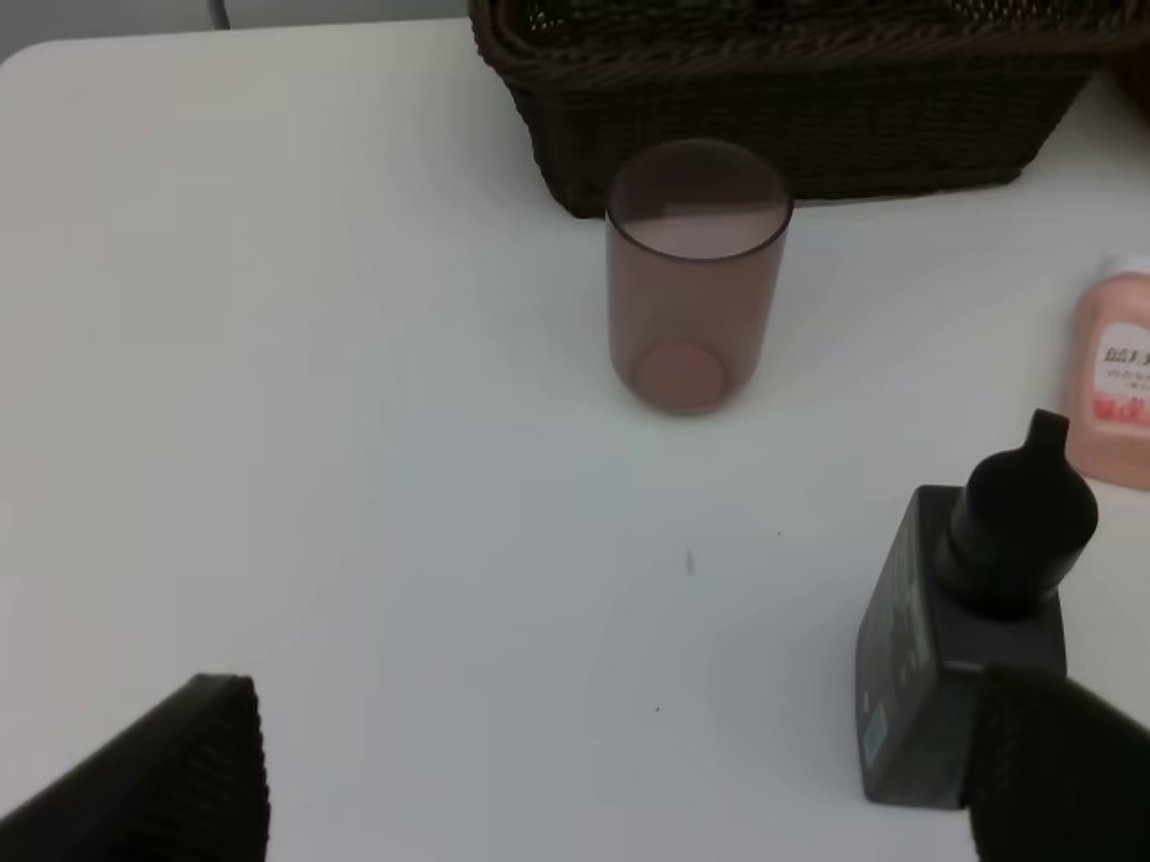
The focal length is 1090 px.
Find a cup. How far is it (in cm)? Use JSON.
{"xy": [699, 273], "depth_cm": 36.8}
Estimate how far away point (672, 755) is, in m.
0.35
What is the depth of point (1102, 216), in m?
0.52
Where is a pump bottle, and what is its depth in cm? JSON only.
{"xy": [971, 629], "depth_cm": 26.8}
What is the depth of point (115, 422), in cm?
44.2
